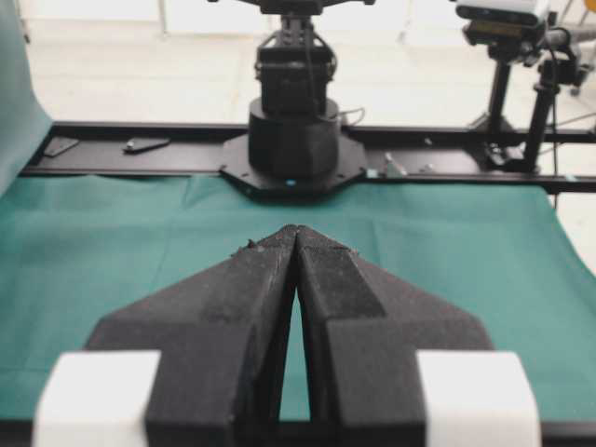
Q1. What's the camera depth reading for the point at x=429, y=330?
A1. Approx. 2.4 inches

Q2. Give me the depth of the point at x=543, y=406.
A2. Approx. 17.7 inches

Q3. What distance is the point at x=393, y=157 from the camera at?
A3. Approx. 30.6 inches

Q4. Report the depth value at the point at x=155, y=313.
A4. Approx. 2.5 inches

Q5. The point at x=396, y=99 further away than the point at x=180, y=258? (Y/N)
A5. Y

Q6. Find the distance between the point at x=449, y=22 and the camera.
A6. Approx. 133.7 inches

